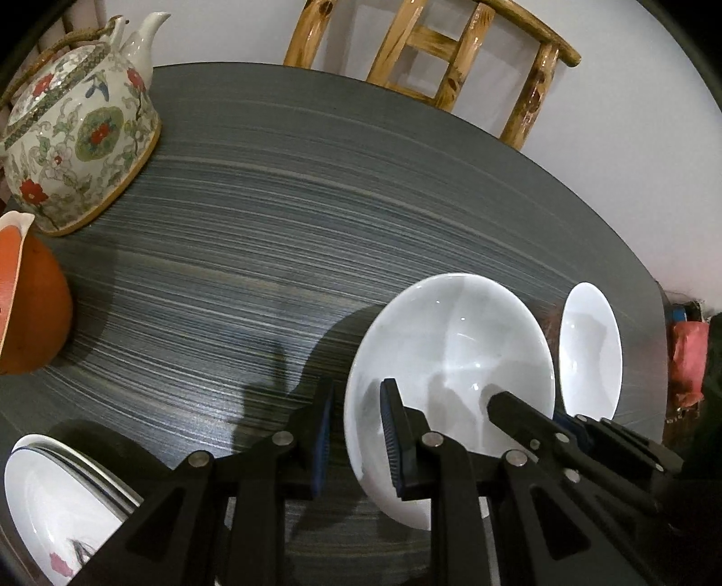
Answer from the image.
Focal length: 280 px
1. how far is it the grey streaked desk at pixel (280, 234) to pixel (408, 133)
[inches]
approximately 5.8 in
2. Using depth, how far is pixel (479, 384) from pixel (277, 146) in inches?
approximately 7.9 in
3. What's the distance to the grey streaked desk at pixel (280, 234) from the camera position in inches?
approximately 6.0 in
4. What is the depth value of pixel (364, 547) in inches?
approximately 4.8 in
